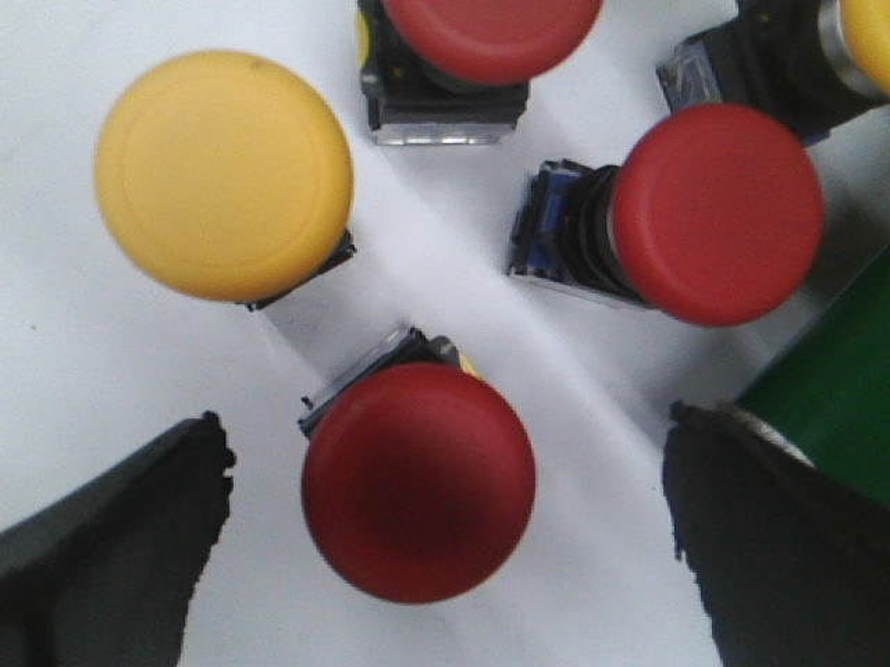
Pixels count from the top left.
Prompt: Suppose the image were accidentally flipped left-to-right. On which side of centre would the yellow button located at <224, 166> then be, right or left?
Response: right

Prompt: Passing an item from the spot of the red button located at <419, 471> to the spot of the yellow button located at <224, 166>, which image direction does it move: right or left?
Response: left

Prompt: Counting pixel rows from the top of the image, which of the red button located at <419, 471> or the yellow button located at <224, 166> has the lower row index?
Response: the yellow button

